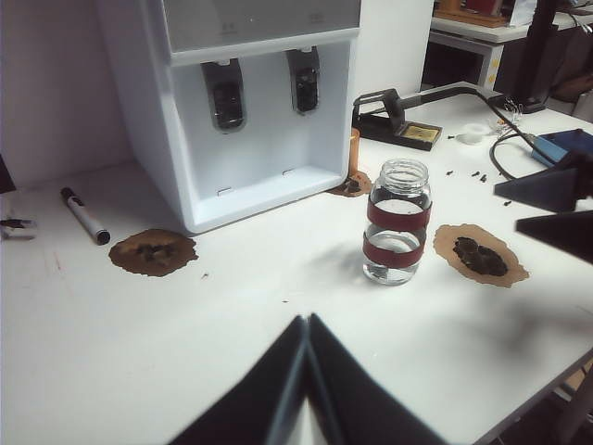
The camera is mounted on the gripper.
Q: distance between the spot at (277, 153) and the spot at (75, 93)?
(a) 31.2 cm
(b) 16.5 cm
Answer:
(a)
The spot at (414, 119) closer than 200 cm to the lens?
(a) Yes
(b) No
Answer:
(a)
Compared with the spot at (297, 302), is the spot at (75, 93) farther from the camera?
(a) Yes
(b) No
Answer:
(a)
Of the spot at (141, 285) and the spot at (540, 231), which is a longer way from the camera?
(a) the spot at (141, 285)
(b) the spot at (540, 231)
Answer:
(a)
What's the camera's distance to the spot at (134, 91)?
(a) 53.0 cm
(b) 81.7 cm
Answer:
(a)
